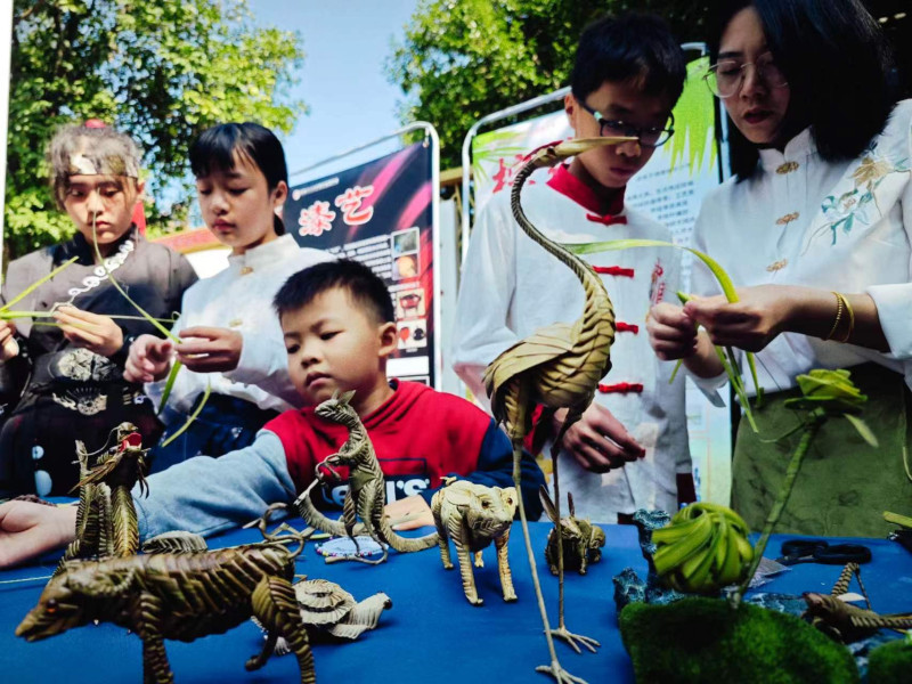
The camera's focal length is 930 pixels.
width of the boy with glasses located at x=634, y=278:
1 foot
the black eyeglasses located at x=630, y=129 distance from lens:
5 feet
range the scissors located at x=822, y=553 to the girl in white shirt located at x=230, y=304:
3 feet
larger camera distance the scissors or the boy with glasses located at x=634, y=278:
the boy with glasses
